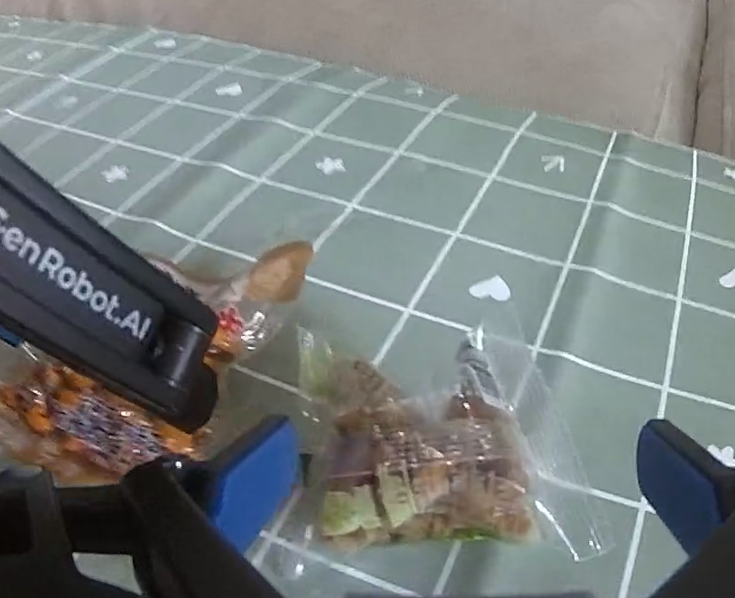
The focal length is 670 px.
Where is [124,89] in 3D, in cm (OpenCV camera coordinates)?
(-15.1, -12.4, 38.0)

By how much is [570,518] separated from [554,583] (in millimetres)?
21

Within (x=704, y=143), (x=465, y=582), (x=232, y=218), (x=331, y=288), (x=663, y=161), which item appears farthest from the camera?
(x=704, y=143)

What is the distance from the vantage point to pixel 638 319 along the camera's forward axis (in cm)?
23.7

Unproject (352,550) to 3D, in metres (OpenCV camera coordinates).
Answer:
(-0.005, 0.068, 0.174)

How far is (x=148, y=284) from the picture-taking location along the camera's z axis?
11.6cm

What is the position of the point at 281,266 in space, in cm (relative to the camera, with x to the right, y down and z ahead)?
(-2.9, -1.1, 22.8)

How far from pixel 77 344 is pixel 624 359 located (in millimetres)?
180

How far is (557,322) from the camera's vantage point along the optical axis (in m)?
0.236

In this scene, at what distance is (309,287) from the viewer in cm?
25.1

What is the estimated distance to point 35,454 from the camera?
0.599 feet

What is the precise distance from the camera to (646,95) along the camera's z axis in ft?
1.331

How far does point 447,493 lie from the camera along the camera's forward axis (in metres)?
0.153

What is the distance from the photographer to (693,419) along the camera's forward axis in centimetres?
20.1

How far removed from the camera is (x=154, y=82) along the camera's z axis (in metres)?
0.387

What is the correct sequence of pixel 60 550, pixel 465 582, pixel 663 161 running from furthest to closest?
pixel 663 161, pixel 465 582, pixel 60 550

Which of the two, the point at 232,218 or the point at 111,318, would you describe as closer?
the point at 111,318

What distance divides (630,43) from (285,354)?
0.374 meters

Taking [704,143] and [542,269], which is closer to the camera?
[542,269]

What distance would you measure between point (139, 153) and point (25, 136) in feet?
0.275

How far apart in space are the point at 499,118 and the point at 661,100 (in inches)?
5.45

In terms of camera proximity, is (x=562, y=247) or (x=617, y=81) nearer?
(x=562, y=247)

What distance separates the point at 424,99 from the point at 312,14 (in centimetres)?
15.8
